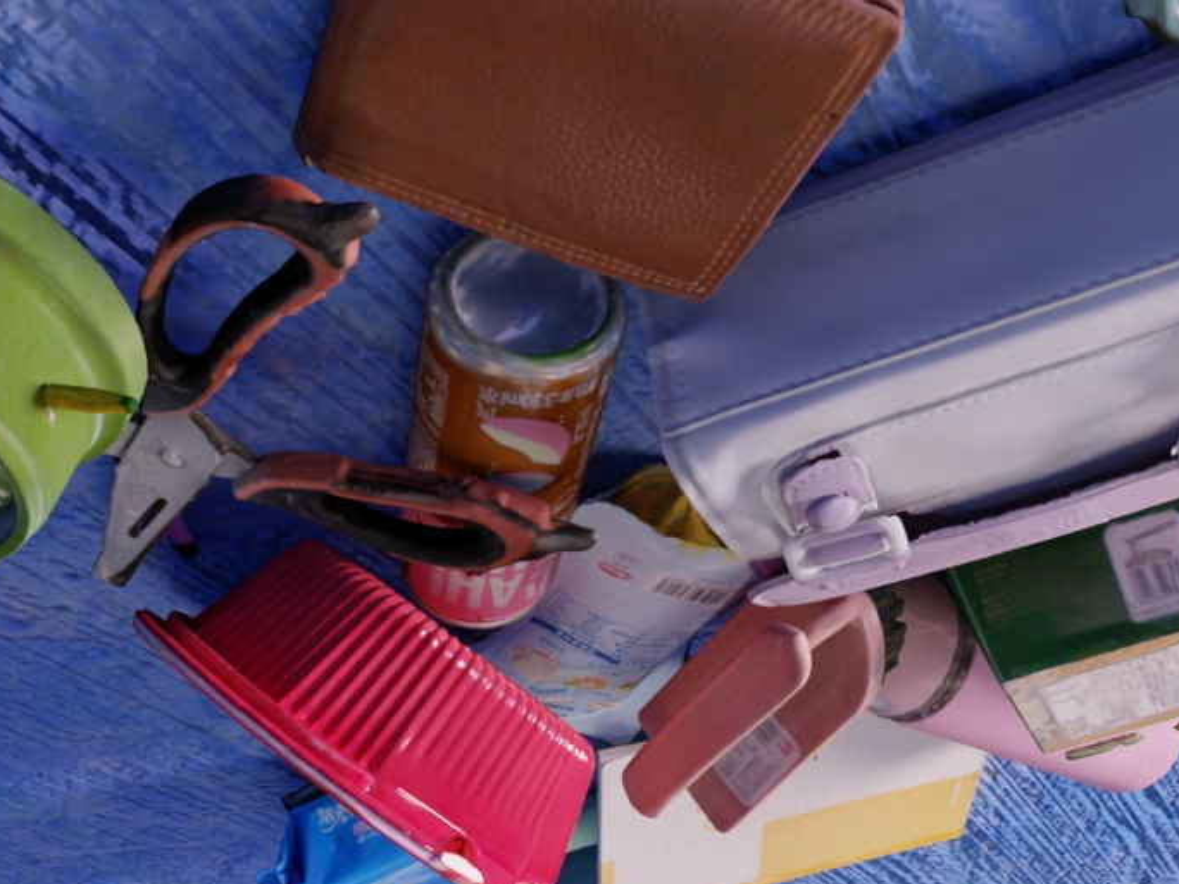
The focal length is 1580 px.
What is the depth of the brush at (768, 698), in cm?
60.3
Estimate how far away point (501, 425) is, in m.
0.470
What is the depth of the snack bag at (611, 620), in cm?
64.3
